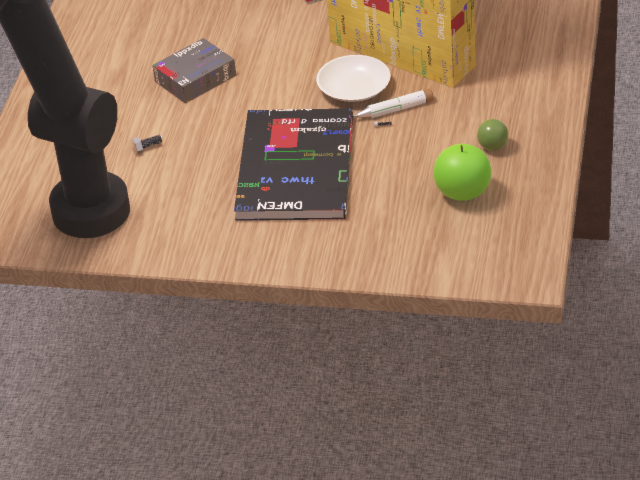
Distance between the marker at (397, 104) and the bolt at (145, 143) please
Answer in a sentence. They're about 1 foot apart.
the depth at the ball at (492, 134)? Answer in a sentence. It's about 8 feet away.
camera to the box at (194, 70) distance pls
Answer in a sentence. The camera is 9 feet from the box at (194, 70).
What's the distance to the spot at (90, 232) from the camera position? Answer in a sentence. I'd say 8 feet.
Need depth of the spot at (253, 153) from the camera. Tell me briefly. About 8 feet from the camera.
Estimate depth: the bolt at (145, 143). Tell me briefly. 8 feet from the camera.
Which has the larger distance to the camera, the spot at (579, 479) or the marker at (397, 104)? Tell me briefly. The spot at (579, 479), I'd say.
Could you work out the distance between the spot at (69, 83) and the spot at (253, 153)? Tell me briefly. roughly 1 foot
